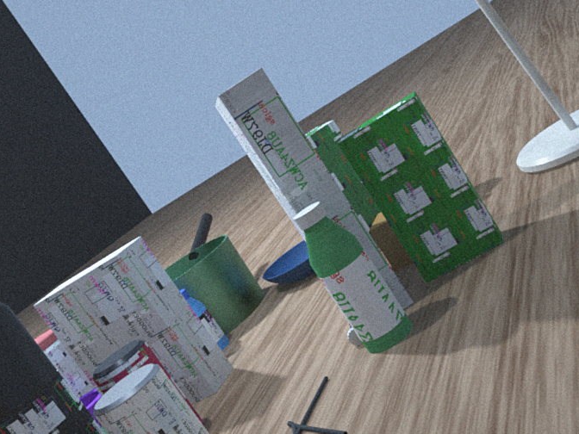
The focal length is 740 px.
In this image, the depth of point (289, 319) is roughly 0.994 metres.
The range from the camera to the box at (293, 164) is 0.743 metres.
From the lens, the bottle at (352, 281) is about 0.692 metres away.
The distance from the camera to point (63, 350) is 1.113 metres.
The z-distance from the camera to point (474, 315) is 0.656 metres.
How much farther point (76, 307) is than point (441, 214) from the camera: 0.144 metres.
